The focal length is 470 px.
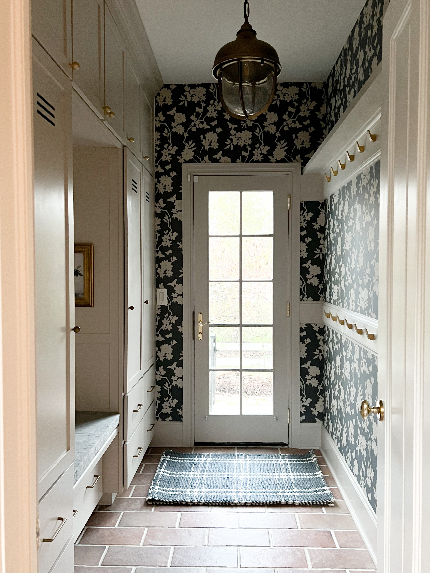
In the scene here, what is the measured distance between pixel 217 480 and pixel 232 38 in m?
2.86

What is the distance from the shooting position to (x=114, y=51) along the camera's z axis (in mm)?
2407

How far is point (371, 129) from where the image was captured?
2.22 meters

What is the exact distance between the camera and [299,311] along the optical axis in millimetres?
3663

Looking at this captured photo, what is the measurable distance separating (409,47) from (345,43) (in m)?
2.24

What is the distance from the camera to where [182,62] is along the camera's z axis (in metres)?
3.26

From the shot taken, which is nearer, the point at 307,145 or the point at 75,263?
the point at 75,263

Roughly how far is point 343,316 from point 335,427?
825 mm

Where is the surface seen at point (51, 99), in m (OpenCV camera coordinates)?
(-0.53, -0.61, 1.52)

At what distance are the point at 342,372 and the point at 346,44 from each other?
2.09m

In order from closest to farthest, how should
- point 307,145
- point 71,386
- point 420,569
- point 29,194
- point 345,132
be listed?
point 29,194 → point 420,569 → point 71,386 → point 345,132 → point 307,145

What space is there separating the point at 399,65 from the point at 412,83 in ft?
0.54

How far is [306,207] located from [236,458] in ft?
6.50

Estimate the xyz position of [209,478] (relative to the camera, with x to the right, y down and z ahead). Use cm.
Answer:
(-4, 128, 313)

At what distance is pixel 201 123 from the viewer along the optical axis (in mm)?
3677

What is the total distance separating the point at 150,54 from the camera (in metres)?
3.11

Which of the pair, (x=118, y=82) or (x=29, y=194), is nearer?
(x=29, y=194)

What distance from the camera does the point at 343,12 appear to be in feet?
8.64

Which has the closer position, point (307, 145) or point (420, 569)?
point (420, 569)

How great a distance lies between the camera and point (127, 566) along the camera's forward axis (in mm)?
2206

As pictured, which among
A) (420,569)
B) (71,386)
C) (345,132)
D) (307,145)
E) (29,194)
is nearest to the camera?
(29,194)

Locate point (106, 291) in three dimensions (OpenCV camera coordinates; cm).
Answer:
(-62, 3, 270)

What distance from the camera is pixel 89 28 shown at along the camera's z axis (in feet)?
6.42
